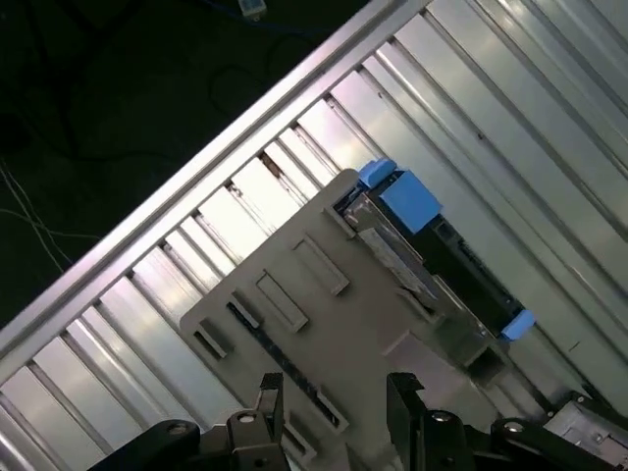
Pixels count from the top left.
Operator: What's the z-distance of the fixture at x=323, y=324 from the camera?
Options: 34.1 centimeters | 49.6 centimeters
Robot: 34.1 centimeters
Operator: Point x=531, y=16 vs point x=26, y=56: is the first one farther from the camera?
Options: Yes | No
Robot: No
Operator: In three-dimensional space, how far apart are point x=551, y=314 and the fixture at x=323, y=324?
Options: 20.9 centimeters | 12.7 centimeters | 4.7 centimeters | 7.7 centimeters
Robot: 20.9 centimeters
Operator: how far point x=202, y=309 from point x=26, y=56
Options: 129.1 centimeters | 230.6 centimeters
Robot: 129.1 centimeters
